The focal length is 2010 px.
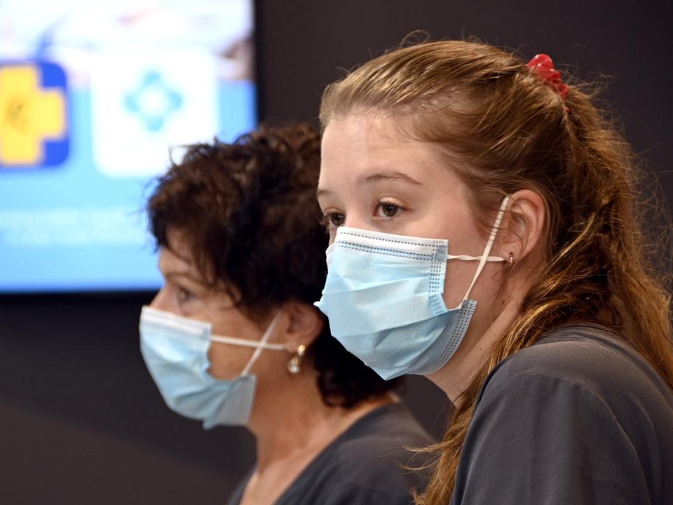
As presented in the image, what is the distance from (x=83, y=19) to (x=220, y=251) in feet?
8.60

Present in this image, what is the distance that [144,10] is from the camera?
591 cm

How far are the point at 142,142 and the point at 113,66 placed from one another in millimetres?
243

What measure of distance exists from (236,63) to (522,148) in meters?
3.62

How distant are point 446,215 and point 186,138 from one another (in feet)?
11.8

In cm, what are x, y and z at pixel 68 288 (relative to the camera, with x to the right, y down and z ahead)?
(-79, 11, 590)

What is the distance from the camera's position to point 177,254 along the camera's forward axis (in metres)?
3.53

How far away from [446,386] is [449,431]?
0.16 metres

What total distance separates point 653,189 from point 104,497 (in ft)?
6.66

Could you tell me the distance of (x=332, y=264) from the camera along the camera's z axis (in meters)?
2.54

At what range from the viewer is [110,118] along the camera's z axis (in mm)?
5905

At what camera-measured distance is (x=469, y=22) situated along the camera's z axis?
6363 mm

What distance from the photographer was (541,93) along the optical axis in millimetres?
2474

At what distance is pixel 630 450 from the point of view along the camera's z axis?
5.96ft

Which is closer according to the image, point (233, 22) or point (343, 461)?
point (343, 461)

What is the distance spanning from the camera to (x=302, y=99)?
6275mm

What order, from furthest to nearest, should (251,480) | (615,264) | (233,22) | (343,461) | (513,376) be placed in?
(233,22), (251,480), (343,461), (615,264), (513,376)

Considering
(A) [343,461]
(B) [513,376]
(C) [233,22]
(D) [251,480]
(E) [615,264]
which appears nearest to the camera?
(B) [513,376]

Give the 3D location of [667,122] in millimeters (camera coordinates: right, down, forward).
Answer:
(1113, -437, 6743)

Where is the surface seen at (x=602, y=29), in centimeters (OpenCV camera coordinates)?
(87, -73, 659)

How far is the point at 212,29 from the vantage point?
590 cm

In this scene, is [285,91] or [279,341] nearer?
[279,341]

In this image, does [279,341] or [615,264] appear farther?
[279,341]
